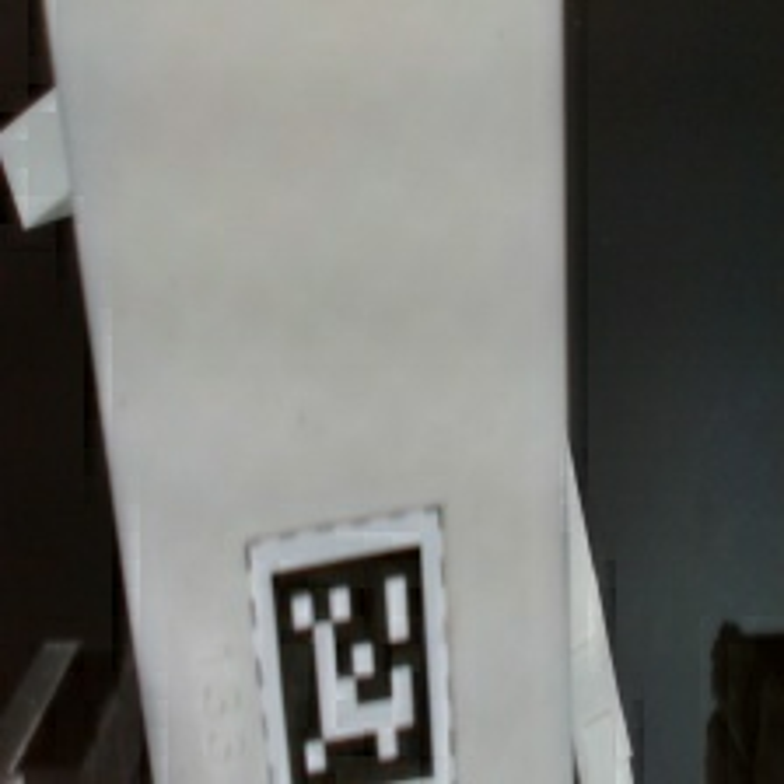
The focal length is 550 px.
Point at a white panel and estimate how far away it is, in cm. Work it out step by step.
Position in the image: (334, 316)
Opposite edges: (99, 393), (564, 390)
Apparent span = √((564 − 99)² + (393 − 390)²) = 465 px
Physical span ≈ 5.6 cm
Distance from the camera = focal length × physical span ÷ apparent span = 550 × 5.6 ÷ 465 = 6.6 cm
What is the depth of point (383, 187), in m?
0.06
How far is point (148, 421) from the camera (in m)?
0.07
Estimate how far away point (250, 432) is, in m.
0.07
